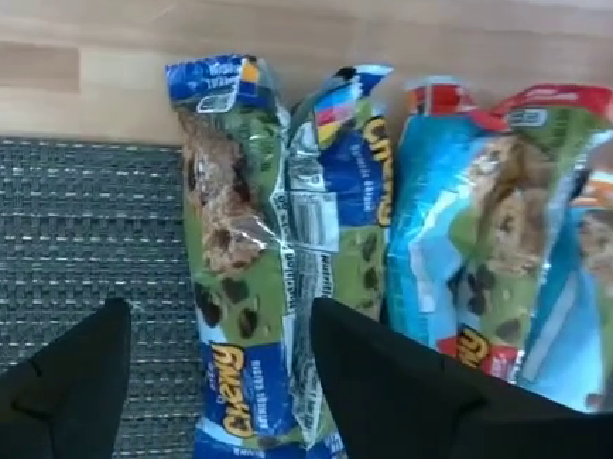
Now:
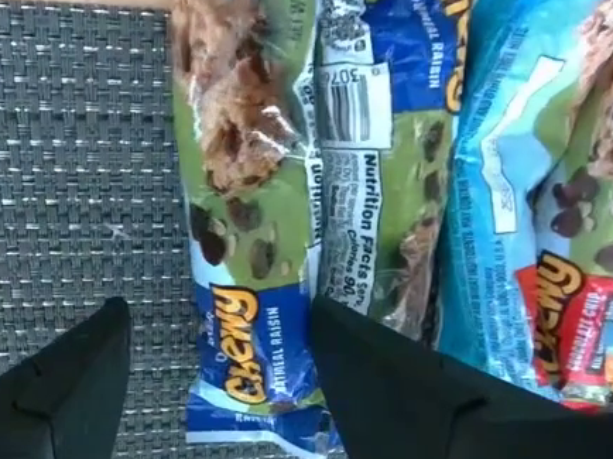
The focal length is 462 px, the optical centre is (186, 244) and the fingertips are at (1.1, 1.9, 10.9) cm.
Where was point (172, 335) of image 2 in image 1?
[176, 388]
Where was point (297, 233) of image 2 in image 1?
[275, 304]
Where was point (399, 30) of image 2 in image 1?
[342, 170]
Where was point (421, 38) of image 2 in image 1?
[357, 177]
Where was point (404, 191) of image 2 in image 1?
[350, 282]
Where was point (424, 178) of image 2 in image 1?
[364, 273]
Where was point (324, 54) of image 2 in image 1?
[290, 182]
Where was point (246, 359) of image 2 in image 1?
[238, 401]
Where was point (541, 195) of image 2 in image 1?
[460, 282]
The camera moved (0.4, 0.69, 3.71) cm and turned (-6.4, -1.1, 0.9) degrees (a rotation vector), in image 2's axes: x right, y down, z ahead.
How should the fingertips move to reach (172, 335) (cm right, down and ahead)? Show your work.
In image 1: (176, 388)
Lens distortion: small
Corrected for the turn = (176, 388) rotated by (6.4, 1.1, -0.9) degrees = (187, 333)
Disparity in x = 187 - 172 = 15 px
Pixels from centre = 187 - 186 = 1 px
Depth = (focal length * move right - pixels from centre * move ahead) / disparity = (462 * 0.4 - 1 * 3.71) / 15 = (184.8 - 3.71) / 15 = 181.09 / 15 = 12.1 cm
Right of the camera = (x - centre x) * depth / focal length = (172 - 186) * 12.1 / 462 = -0.4 cm
Down from the camera = (y - centre y) * depth / focal length = (335 - 244) * 12.1 / 462 = 2.4 cm
From the fingertips = (right, down, depth) - fingertips = (-0.4, 2.4, 12.1) - (1.1, 1.9, 10.9) = (-1.5, 0.5, 1.2) cm
Is that point where the fingertips would close? maybe
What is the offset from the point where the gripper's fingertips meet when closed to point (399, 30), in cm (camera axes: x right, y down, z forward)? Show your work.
In image 1: (342, 170)
Lens distortion: small
Corrected for the turn = (342, 170) rotated by (6.4, 1.1, -0.9) degrees = (354, 113)
Disparity in y = 113 - 30 = 83 px
Pixels from centre = 113 - 244 = -131 px
Depth = (focal length * move down - pixels from centre * move ahead) / disparity = (462 * 0.69 - (-131) * 3.71) / 83 = (318.78 - (-486.01)) / 83 = 804.79 / 83 = 9.7 cm
Right of the camera = (x - centre x) * depth / focal length = (399 - 186) * 9.7 / 462 = 4.5 cm
Down from the camera = (y - centre y) * depth / focal length = (30 - 244) * 9.7 / 462 = -4.5 cm
From the fingertips = (right, down, depth) - fingertips = (4.5, -4.5, 9.7) - (1.1, 1.9, 10.9) = (3.4, -6.4, -1.2) cm
Is that point where the fingertips would close? no
